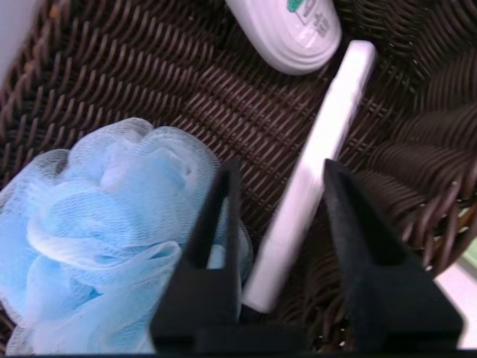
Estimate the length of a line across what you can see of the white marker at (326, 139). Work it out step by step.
Physical size ≈ 15.9 cm
Endpoints: (253, 308), (369, 41)
Size in pixels = √((369 - 253)² + (308 - 41)²) = 291 px
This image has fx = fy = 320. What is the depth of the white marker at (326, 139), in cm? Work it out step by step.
Distance from the camera = focal length · physical size / size in pixels = 320 · 15.9 / 291 = 17.5 cm
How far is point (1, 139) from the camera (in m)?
0.171
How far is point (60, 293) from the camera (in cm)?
12.9
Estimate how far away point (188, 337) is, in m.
0.062
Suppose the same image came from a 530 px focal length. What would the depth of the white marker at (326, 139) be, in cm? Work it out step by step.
Distance from the camera = focal length · physical size / size in pixels = 530 · 15.9 / 291 = 29.0 cm
